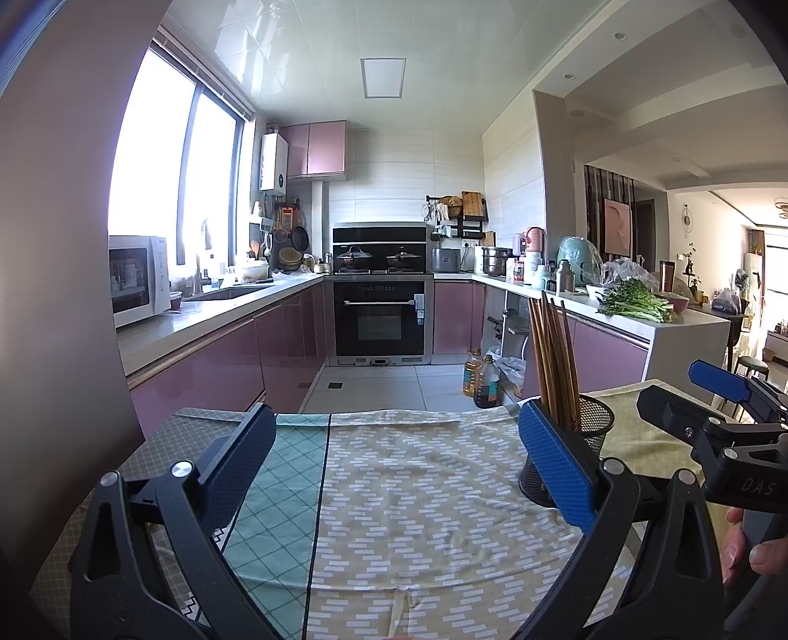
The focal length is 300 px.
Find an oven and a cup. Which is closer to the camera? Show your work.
Oven: pixel (379, 319), depth ≈ 252.2 cm
Cup: pixel (594, 433), depth ≈ 21.2 cm
Comparison: 21.2 < 252.2
Answer: cup
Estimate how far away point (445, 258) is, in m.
2.56
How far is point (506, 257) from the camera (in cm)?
214.2
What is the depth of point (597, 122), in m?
1.93
